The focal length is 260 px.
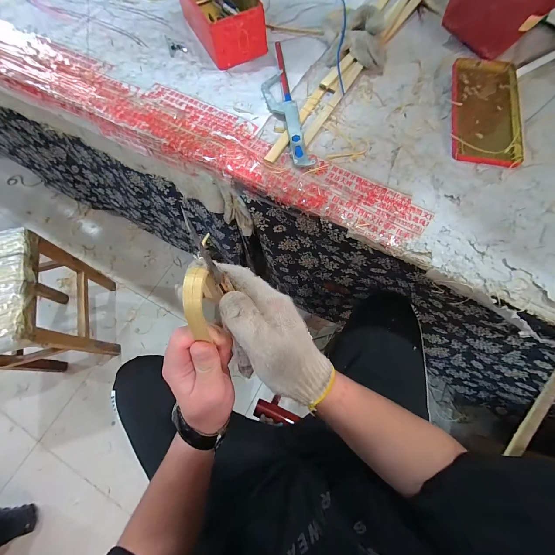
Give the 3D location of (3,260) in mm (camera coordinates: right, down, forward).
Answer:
(-742, -47, 712)

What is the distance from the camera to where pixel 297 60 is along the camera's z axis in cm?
54.2

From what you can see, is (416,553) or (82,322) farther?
(82,322)

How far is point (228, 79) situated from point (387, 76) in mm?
320

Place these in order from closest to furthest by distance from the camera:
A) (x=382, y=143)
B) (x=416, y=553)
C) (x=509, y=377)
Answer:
(x=416, y=553) → (x=382, y=143) → (x=509, y=377)

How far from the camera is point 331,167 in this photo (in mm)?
444

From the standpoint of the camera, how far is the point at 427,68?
54.3 cm

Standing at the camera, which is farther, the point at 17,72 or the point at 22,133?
the point at 22,133

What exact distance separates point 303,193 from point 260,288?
9.84 inches

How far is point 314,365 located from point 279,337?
0.049m

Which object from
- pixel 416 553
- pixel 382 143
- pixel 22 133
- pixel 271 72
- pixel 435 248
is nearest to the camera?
pixel 416 553

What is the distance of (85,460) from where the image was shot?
36.67 inches

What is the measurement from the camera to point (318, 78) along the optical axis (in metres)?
0.530

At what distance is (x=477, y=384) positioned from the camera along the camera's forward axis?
0.757 meters

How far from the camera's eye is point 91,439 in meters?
0.960

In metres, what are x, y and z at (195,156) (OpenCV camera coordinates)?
(-0.140, -0.207, 0.450)

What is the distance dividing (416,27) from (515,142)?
0.377m

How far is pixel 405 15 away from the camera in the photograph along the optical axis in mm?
592

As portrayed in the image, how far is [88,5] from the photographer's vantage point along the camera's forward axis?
642 millimetres

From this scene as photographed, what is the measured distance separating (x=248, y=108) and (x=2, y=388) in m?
1.338

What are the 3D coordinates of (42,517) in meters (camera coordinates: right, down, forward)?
(-0.766, 0.783, 0.858)

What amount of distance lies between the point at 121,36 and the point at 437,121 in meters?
0.695

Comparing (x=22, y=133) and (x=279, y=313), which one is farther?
(x=22, y=133)
